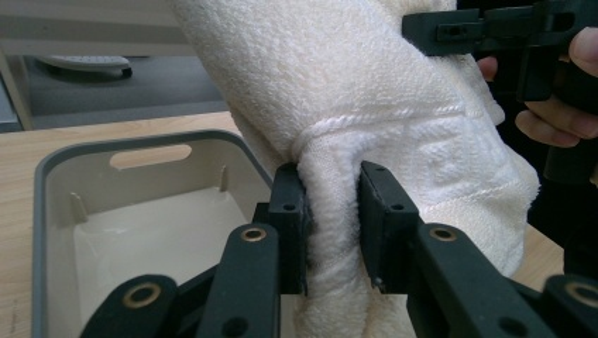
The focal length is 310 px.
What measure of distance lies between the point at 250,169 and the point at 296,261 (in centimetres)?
27.6

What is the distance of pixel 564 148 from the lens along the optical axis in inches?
7.76

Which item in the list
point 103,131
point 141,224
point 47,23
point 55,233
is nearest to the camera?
point 55,233

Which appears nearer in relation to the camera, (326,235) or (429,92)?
(326,235)

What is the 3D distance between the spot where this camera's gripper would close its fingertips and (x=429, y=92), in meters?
0.062

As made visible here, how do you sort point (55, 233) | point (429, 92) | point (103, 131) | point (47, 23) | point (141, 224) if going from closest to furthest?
point (429, 92)
point (55, 233)
point (141, 224)
point (103, 131)
point (47, 23)

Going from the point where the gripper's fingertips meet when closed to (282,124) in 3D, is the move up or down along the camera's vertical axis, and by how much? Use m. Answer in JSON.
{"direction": "up", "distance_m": 0.021}

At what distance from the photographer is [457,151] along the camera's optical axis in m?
0.130

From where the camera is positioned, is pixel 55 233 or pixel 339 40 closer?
pixel 339 40

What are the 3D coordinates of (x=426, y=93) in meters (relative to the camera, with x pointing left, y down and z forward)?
(-0.053, -0.032, 0.127)

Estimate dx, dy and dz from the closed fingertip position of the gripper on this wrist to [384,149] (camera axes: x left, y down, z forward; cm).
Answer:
(-2.2, -1.5, 0.0)

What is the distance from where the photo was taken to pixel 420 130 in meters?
0.124

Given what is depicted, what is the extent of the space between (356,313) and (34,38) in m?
1.457

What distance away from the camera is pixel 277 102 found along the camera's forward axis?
3.68 inches

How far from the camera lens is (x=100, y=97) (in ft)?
4.987

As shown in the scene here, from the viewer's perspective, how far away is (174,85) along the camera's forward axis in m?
1.774

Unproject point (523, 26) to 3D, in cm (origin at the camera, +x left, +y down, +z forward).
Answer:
(-11.4, -7.3, 15.4)

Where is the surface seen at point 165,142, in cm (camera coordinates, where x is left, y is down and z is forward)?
(14.8, -2.9, 33.9)

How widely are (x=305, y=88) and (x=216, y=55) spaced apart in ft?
0.096

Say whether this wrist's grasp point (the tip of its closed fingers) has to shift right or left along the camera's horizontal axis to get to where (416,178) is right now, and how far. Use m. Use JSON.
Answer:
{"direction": "right", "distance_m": 0.037}

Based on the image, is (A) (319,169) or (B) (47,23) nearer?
(A) (319,169)

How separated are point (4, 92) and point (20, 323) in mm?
1266

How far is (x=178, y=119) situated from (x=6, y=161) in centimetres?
22.7

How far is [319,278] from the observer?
0.087 meters

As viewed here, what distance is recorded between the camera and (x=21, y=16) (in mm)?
1018

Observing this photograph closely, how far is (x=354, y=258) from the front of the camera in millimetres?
90

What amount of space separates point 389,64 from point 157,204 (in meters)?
0.329
